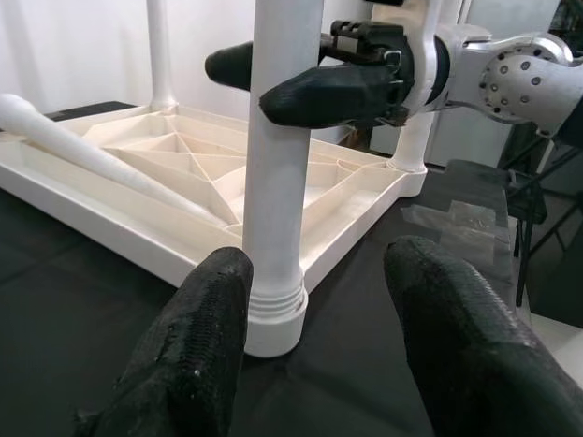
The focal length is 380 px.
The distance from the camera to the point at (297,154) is 216 mm.
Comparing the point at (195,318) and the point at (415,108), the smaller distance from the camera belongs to the point at (195,318).
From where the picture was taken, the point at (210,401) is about 60 mm away.
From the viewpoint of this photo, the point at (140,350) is 64 mm away.
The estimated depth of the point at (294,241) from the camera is 249 mm.
